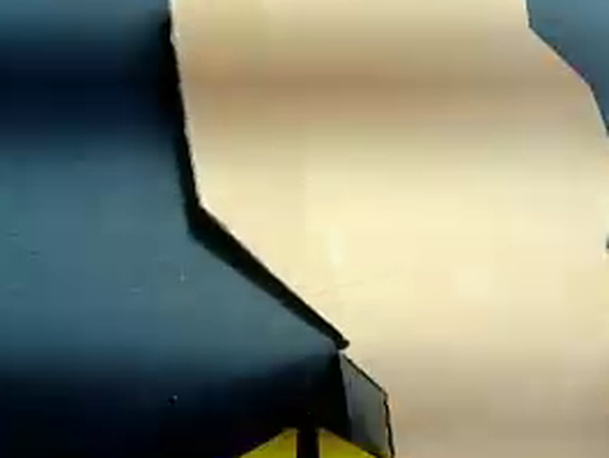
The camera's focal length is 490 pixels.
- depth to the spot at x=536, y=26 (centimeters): 26.0
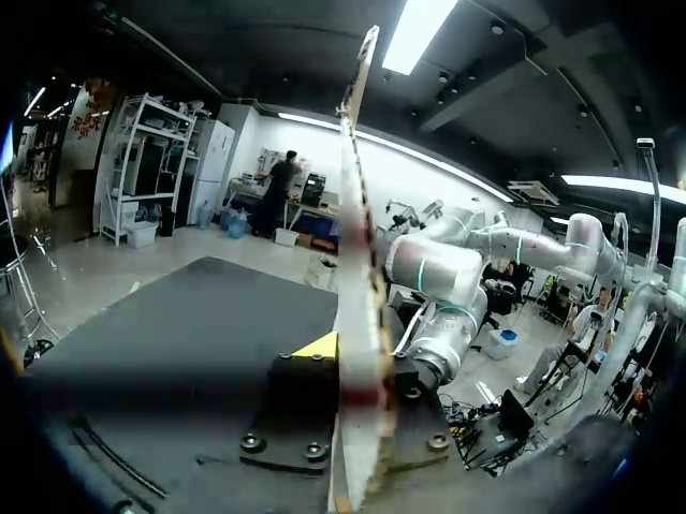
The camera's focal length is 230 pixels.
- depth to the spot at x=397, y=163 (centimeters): 456.8
